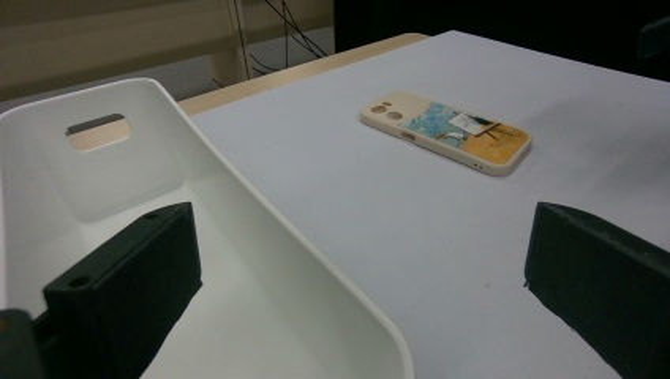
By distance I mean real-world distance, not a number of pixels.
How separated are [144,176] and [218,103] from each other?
8.87 inches

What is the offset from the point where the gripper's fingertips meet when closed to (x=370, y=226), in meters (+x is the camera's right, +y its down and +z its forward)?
(0.019, 0.021, 0.155)

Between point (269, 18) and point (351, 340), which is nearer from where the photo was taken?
point (351, 340)

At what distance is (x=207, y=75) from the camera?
2251 millimetres

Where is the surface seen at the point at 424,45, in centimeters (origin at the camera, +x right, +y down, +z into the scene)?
(15.7, -25.2, 59.3)

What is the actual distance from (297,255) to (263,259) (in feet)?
0.177

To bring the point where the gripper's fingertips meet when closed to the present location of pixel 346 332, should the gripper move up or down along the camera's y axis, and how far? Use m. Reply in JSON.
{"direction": "down", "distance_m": 0.050}

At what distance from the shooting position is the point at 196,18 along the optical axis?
149.3 cm

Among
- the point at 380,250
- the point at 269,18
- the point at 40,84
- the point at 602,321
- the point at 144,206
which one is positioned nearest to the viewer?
the point at 602,321

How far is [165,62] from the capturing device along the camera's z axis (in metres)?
1.527

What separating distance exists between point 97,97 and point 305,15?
1.709 meters

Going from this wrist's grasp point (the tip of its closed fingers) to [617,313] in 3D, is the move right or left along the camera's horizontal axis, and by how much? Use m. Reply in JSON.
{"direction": "right", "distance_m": 0.044}

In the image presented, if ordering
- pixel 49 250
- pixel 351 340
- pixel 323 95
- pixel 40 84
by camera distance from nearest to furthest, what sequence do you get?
1. pixel 351 340
2. pixel 49 250
3. pixel 323 95
4. pixel 40 84

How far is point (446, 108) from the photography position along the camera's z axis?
386 millimetres

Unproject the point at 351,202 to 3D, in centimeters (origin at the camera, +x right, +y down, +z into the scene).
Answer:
(1.5, 1.1, 29.1)

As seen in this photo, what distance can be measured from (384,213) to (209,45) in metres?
1.605

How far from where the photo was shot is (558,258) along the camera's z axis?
0.076 m

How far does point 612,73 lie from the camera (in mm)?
487

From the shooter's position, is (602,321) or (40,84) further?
(40,84)

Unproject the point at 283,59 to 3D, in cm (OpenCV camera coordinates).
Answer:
(-32.5, -84.8, 221.4)

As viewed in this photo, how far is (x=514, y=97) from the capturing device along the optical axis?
0.434 m

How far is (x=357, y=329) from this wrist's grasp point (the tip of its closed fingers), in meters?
0.047

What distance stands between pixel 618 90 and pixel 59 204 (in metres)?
0.619

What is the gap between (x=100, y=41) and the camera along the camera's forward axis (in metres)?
1.355

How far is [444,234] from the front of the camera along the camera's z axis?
0.856ft

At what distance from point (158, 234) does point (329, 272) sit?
0.220 ft

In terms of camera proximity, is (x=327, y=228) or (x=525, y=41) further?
(x=525, y=41)
